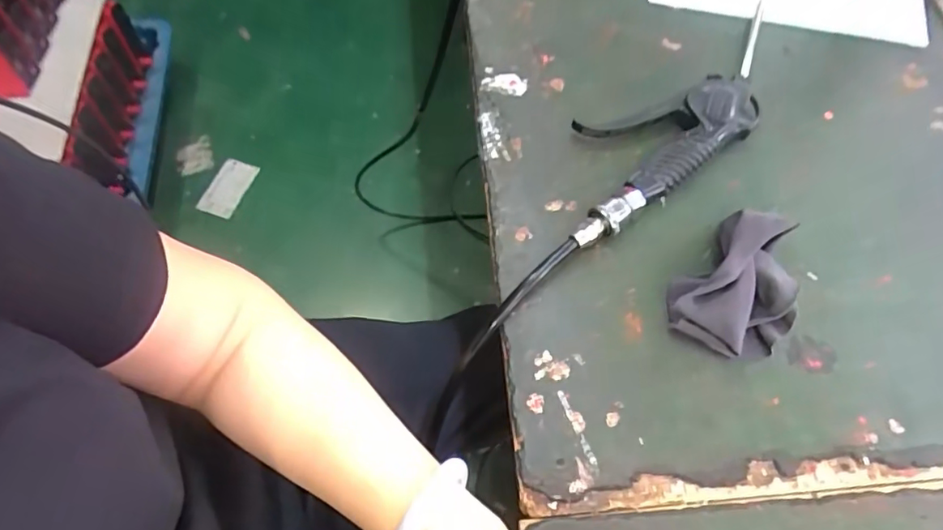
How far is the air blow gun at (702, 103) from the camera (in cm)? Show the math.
Edge pixels: (761, 0), (581, 246)
Physical size ~ 22.8 cm
Apparent size = sqrt((761 - 581)**2 + (246 - 0)**2) = 305 px
Focal length ~ 540 px
Depth = focal length * physical size / apparent size = 540 * 22.8 / 305 = 40.4 cm
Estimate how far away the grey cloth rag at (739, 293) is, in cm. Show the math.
Edge pixels: (743, 209), (743, 359)
Physical size ~ 9.3 cm
Apparent size = 359 - 209 = 150 px
Depth = focal length * physical size / apparent size = 540 * 9.3 / 150 = 33.5 cm
